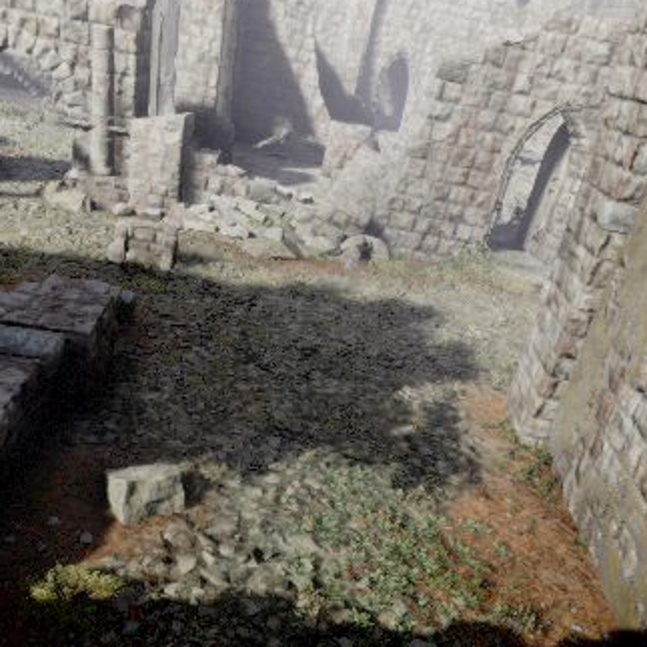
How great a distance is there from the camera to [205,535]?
21.4ft

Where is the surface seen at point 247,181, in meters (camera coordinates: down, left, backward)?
(-3.75, 2.06, -17.76)

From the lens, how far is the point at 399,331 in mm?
12876

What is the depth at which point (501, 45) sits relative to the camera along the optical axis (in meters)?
16.1

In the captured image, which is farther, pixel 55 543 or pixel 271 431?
pixel 271 431

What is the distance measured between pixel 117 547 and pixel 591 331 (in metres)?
6.48

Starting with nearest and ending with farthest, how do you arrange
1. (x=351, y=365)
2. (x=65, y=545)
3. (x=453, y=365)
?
(x=65, y=545) → (x=351, y=365) → (x=453, y=365)

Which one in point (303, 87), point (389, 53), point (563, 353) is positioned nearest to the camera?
point (563, 353)

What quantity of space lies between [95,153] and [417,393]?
11.5 metres

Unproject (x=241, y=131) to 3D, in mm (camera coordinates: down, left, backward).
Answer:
(-7642, 3336, -26877)

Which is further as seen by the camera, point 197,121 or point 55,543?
point 197,121

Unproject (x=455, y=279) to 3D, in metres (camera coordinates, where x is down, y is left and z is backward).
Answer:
(-1.05, -3.39, -16.69)

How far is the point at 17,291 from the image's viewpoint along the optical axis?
867cm

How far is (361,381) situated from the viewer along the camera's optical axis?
1051 centimetres

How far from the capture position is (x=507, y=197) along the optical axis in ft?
76.5

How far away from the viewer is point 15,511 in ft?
21.1

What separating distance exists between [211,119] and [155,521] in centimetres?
1699

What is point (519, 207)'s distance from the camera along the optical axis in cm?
2371

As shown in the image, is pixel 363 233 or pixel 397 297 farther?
pixel 363 233

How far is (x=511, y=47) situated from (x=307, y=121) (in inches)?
464

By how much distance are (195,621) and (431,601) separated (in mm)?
2358

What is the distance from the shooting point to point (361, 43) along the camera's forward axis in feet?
112

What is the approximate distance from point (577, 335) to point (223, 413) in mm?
4978
